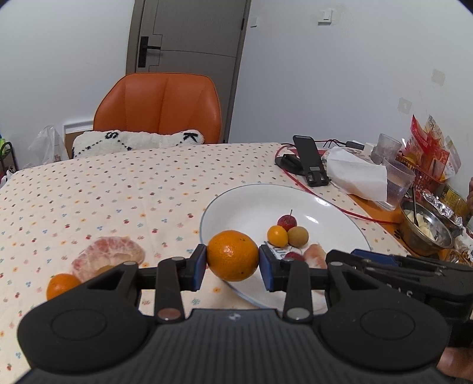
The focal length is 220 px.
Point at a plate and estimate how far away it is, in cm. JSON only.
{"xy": [250, 208], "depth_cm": 29.5}
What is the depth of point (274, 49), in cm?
117.7
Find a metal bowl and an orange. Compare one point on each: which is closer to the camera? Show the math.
Metal bowl: at (416, 240), depth ≈ 28.0 cm
Orange: at (232, 253), depth ≈ 14.0 cm
Comparison: 14.0 < 28.0
Closer to the camera: orange
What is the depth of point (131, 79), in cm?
67.3
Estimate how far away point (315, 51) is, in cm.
91.1
